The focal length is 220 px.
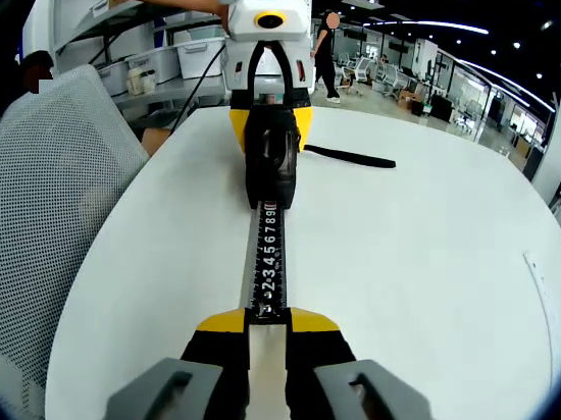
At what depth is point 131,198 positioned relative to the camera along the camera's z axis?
0.22 meters

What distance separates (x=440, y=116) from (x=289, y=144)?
203.70 inches

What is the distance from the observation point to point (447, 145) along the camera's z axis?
0.41 metres

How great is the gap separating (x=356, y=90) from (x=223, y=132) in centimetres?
465.6

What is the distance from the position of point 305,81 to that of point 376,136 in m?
0.24

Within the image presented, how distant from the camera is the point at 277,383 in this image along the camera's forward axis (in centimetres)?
10.2

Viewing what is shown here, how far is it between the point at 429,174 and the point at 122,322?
0.43 m

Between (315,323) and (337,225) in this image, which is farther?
(337,225)

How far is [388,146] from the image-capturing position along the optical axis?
34.5cm

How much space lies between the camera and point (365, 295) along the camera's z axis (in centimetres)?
15.0

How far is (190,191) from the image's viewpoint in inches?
9.02

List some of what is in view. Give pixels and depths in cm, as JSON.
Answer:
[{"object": "case", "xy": [273, 160], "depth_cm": 17.8}, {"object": "blade", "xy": [266, 263], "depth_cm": 14.8}]

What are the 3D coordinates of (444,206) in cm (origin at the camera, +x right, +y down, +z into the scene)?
(22.3, -0.4, 23.4)

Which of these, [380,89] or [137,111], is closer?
[137,111]

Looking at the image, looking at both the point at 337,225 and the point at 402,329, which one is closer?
the point at 402,329

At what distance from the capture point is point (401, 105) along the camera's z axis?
3522 millimetres

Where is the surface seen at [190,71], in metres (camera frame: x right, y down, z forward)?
(-0.507, -0.795, 0.980)

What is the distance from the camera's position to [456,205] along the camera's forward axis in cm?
23.8
